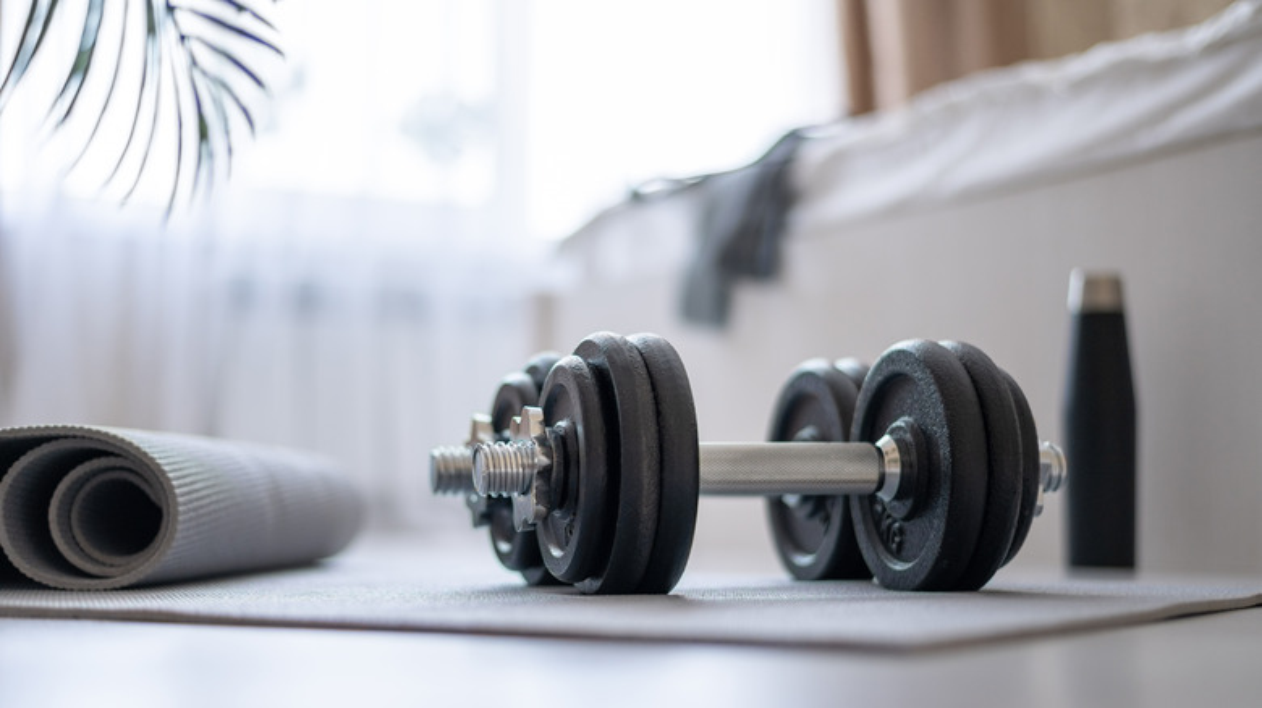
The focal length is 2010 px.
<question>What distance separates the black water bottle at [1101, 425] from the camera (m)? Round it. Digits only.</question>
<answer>1.8</answer>
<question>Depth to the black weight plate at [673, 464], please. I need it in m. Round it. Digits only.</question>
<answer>1.3</answer>
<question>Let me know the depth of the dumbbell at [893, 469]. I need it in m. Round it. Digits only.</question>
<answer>1.3</answer>
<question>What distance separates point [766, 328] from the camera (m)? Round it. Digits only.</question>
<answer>2.4</answer>
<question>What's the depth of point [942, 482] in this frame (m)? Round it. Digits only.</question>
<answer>1.3</answer>
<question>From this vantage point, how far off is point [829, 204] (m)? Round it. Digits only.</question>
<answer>2.3</answer>
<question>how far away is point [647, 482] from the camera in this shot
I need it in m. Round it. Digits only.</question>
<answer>1.2</answer>
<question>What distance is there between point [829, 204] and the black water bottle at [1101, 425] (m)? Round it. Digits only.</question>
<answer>0.6</answer>
